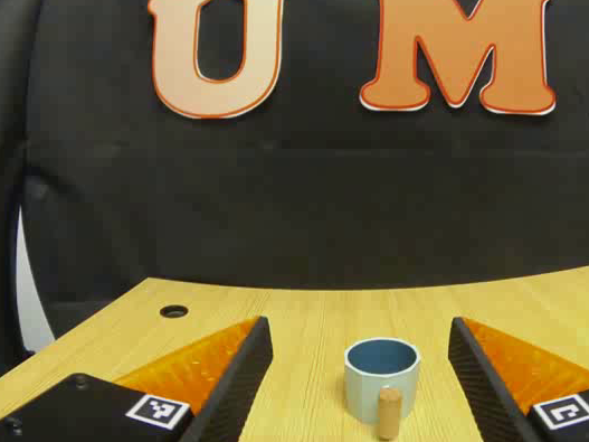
Which has the lower depth value, the spot at (316, 10) or the spot at (386, 231)?
Answer: The spot at (316, 10)
Which of these two is further from the camera: the spot at (577, 52), the spot at (69, 58)?
Answer: The spot at (69, 58)
depth from camera for the spot at (248, 272)
Give it in millimeters.
Answer: Approx. 789 mm
need distance the spot at (316, 10) to the spot at (560, 259)
Give it in millimeters.
Answer: Approx. 801 mm
Determine the distance from the spot at (372, 159) to the spot at (577, 52). Give it in millimeters.
Answer: Approx. 519 mm
